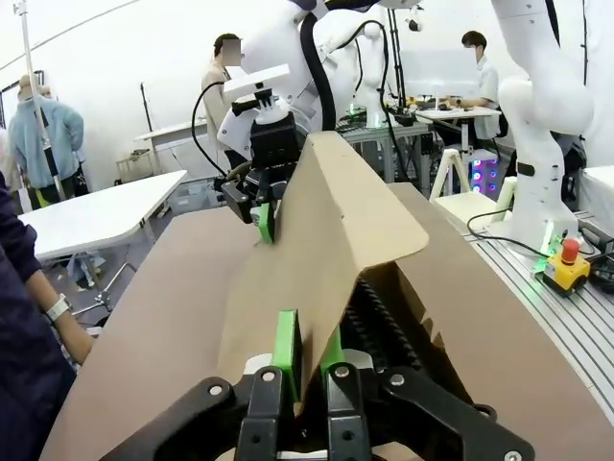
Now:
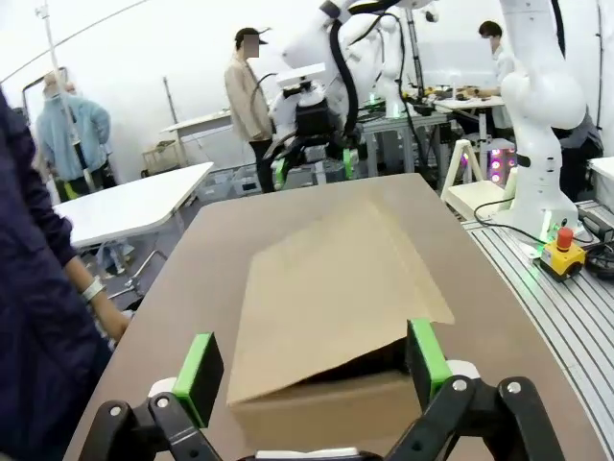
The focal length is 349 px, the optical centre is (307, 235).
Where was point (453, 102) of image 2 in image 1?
[435, 112]
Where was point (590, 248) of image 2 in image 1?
[592, 260]
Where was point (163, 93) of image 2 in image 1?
[139, 100]
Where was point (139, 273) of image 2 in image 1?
[109, 287]
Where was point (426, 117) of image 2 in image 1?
[407, 128]
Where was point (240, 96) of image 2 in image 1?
[217, 104]
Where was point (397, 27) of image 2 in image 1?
[381, 35]
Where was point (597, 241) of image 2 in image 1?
[598, 253]
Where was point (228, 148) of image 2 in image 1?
[203, 157]
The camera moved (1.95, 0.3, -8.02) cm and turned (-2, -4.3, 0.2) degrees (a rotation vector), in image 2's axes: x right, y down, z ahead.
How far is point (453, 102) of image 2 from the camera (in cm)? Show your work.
Same point in image 1: (435, 112)
Lens distortion: too large to triangulate
Estimated depth ≈ 218.8 cm
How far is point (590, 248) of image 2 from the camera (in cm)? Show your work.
Same point in image 1: (592, 260)
Lens distortion: too large to triangulate
Estimated depth ≈ 62.0 cm
